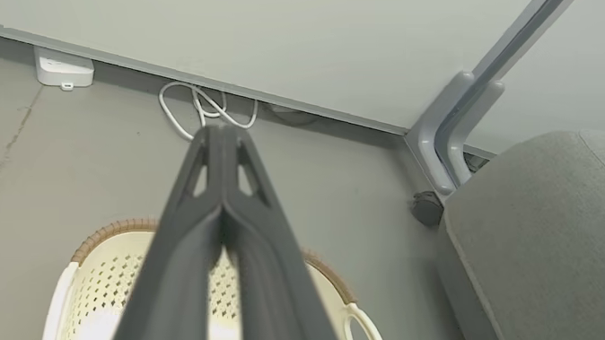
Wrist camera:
Query: Pixel (162, 144) and the basket at (91, 335): which of them is farther from the lens?
Result: It's pixel (162, 144).
Query: is the seat at (601, 265) closer than 0.33 metres to the camera
Return a boolean.
Result: False
Query: Give the 3D distance separating the seat at (601, 265) and the basket at (91, 335).
Result: Estimated: 0.548 metres.
Query: What depth would a depth sensor at the camera report for pixel (320, 170)?
Result: Its depth is about 0.868 metres.
Query: Between pixel (454, 135) and pixel (320, 170), what's the distance?
Result: Around 0.313 metres.
